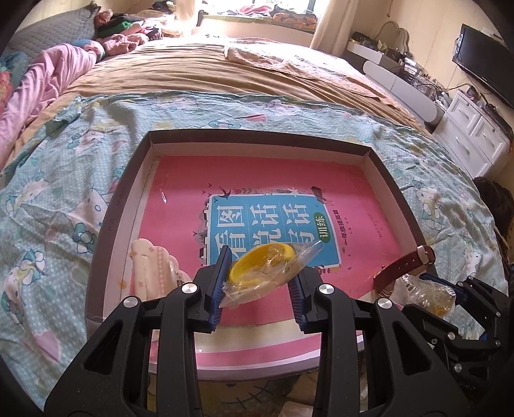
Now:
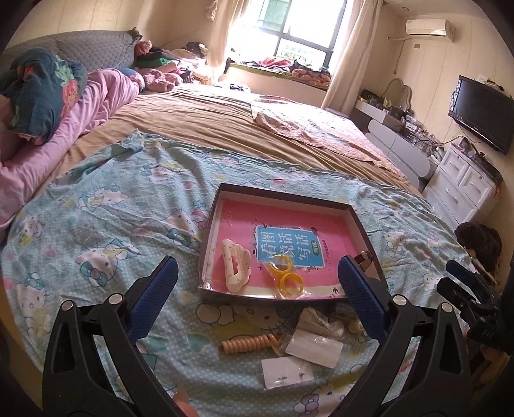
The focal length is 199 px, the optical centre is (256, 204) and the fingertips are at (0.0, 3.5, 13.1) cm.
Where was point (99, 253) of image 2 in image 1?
[14, 276]
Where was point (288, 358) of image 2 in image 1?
out of view
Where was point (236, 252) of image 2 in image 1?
[156, 265]
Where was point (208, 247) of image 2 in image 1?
[120, 252]
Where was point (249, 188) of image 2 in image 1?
[201, 130]
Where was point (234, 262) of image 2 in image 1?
[151, 288]
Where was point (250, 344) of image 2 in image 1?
out of view
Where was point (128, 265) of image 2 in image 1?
[33, 293]
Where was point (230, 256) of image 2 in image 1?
[143, 276]
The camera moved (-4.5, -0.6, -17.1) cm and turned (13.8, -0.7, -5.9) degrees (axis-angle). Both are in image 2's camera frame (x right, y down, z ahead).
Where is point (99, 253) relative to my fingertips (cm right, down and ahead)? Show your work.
In image 1: (14, 276)
Lens distortion: too large to triangulate
Estimated depth ~ 22.9 cm
Right of the camera ~ -24.3 cm
Down from the camera ~ 7.5 cm
Offset = (right, down, depth) - fingertips = (-24.3, 7.5, 22.9) - (0.0, 3.5, 13.1) = (-24.3, 4.0, 9.8) cm
Between the fingers? no
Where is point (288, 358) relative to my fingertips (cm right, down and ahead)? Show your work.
In image 1: out of view, so can't triangulate
Estimated depth ~ 18.5 cm
Right of the camera ~ 3.9 cm
Down from the camera ~ 18.7 cm
Offset = (right, down, depth) - fingertips = (3.9, 18.7, 18.5) - (0.0, 3.5, 13.1) = (3.9, 15.2, 5.4) cm
Between the fingers? no
